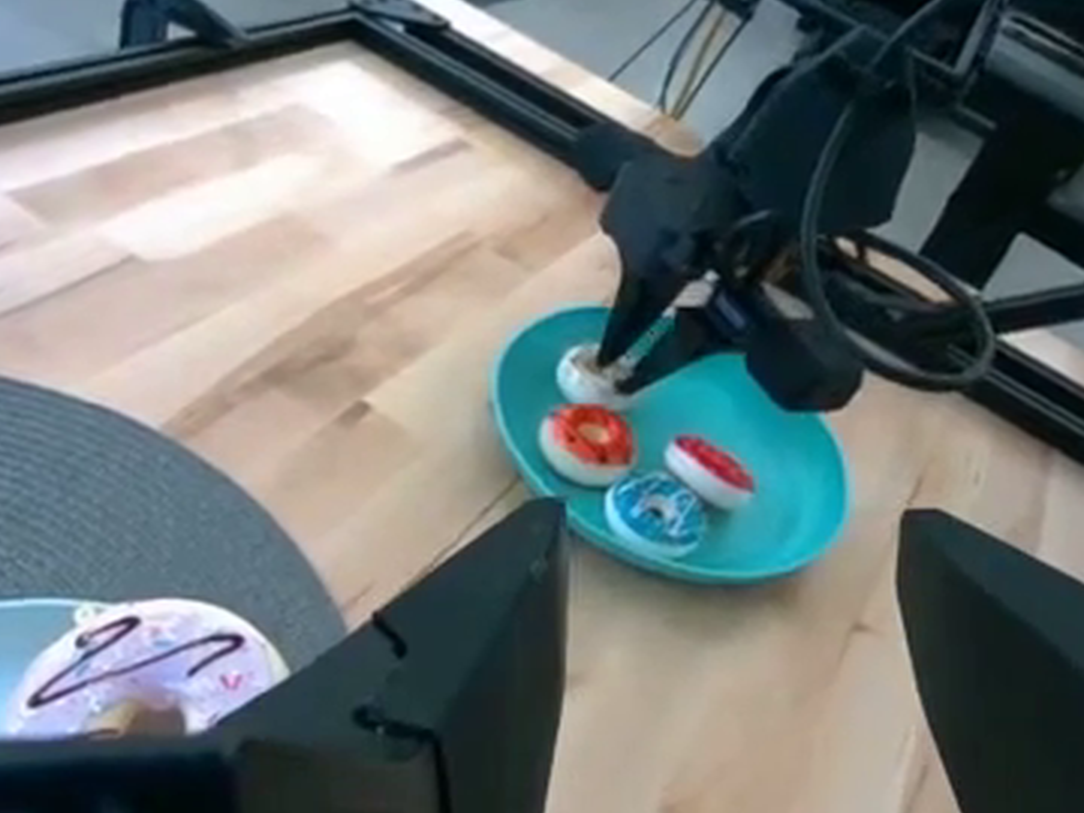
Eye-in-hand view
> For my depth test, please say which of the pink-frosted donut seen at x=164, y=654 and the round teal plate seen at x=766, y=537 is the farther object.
The round teal plate is further.
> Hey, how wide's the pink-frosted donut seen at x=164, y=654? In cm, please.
Looks like 3.5 cm.
